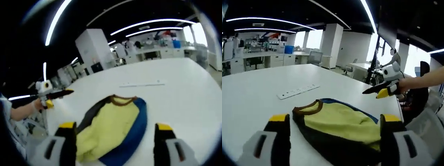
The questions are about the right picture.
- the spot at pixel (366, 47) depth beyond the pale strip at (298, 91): 13.3 feet
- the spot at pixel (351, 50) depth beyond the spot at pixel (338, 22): 3.6 feet
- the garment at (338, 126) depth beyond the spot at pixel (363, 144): 0.2 feet
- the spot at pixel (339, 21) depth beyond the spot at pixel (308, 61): 3.1 feet
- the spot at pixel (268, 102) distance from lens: 1.0 feet
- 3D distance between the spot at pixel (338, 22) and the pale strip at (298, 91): 16.0 feet
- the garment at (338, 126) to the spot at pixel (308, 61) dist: 9.1 feet
